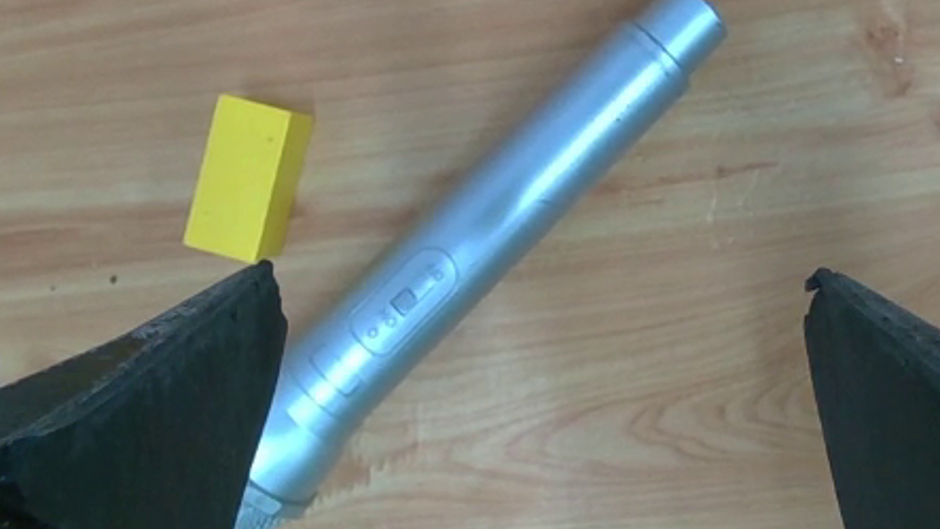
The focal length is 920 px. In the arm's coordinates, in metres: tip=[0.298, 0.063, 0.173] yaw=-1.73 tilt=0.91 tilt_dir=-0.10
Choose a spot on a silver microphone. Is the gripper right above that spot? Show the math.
Silver microphone: pixel (445, 265)
Going straight down, the gripper lands at: (577, 241)
Offset right in the picture ≈ -0.039 m
Offset up in the picture ≈ -0.006 m
Picture right, in the arm's axes = (cos(yaw), sin(yaw)) = (cos(-1.73), sin(-1.73)) = (-0.159, -0.987)
Picture up, in the arm's axes = (-sin(yaw), cos(yaw)) = (0.987, -0.159)
Move = offset right × picture right + offset up × picture up = -0.039 × (-0.159, -0.987) + (-0.006) × (0.987, -0.159) = (0.000, 0.039) m
Target = tip + move = (0.298, 0.063) + (0.000, 0.039) = (0.298, 0.102) m
Distance to move = √(0.000² + 0.039²) = 0.039 m
Lined up (within 0.02 m)? 0.039 ≥ 0.02, so no
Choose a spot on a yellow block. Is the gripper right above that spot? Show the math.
Yellow block: pixel (257, 138)
Going straight down, the gripper lands at: (577, 241)
Offset right in the picture ≈ -0.100 m
Offset up in the picture ≈ 0.032 m
Picture right, in the arm's axes = (cos(yaw), sin(yaw)) = (cos(-1.73), sin(-1.73)) = (-0.159, -0.987)
Picture up, in the arm's axes = (-sin(yaw), cos(yaw)) = (0.987, -0.159)
Move = offset right × picture right + offset up × picture up = -0.100 × (-0.159, -0.987) + 0.032 × (0.987, -0.159) = (0.047, 0.094) m
Target = tip + move = (0.298, 0.063) + (0.047, 0.094) = (0.345, 0.157) m
Distance to move = √(0.047² + 0.094²) = 0.105 m
Lined up (within 0.02 m)? 0.105 ≥ 0.02, so no
